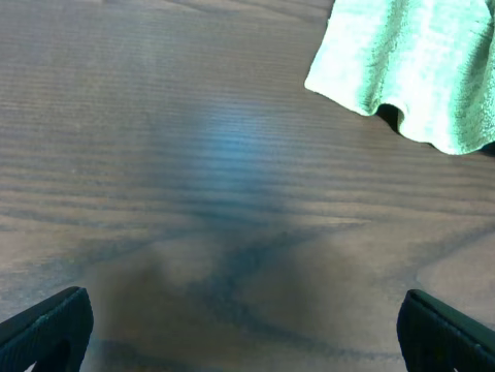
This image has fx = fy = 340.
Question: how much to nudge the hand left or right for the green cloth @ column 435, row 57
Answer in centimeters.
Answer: It comes to 15.3 cm to the right.

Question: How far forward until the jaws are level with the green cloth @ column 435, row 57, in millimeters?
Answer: Something like 209 mm.

